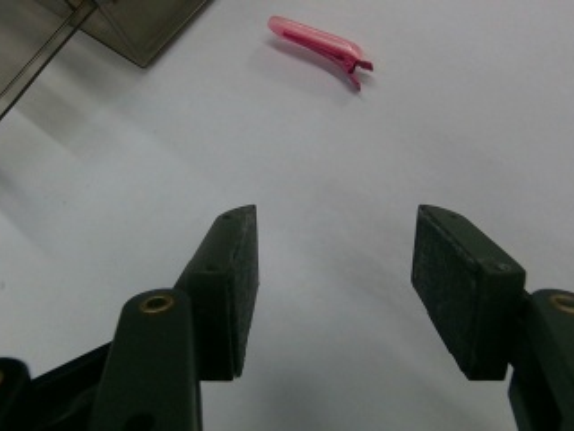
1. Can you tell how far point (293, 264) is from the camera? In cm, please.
about 14.8 centimeters
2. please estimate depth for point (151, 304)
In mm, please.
about 69 millimeters
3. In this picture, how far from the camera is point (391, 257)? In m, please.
about 0.143 meters
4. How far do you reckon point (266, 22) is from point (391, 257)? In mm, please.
about 127 millimeters
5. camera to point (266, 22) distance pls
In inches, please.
about 7.4 inches
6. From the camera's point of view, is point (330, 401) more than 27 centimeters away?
nope
